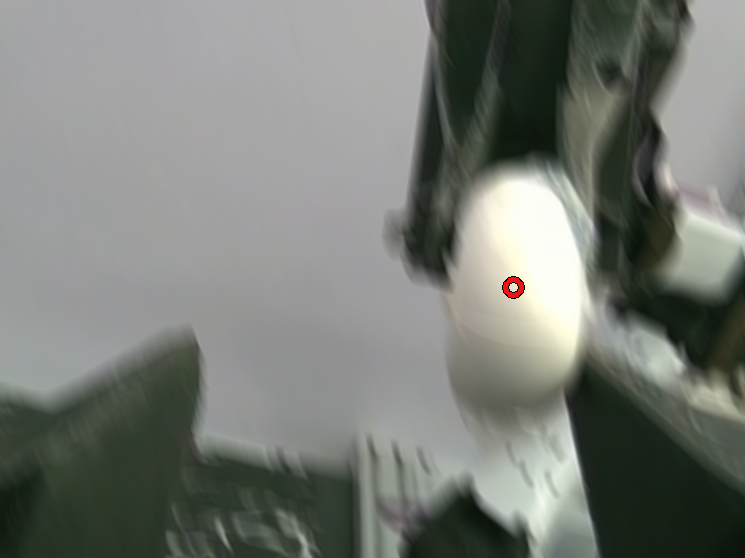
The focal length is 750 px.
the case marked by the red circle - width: 2.5cm.
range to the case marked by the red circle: 12.5cm.
